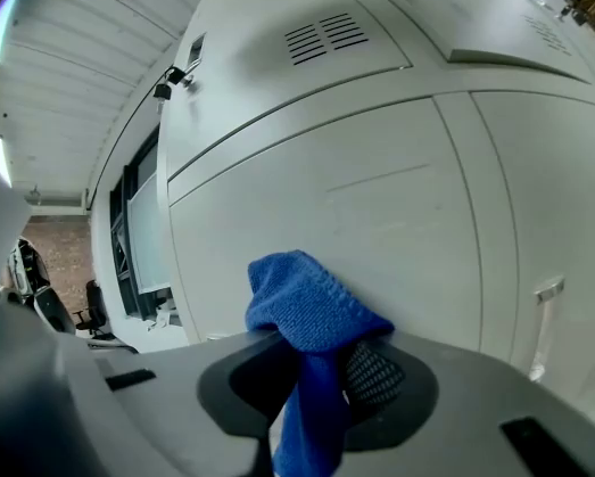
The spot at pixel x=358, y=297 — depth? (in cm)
10.3

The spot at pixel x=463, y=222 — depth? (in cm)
7.5

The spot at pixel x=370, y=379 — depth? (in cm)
5.9

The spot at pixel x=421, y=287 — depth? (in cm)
8.7

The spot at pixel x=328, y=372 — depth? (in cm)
7.5

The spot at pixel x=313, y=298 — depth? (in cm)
8.1

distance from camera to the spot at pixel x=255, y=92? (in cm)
12.7

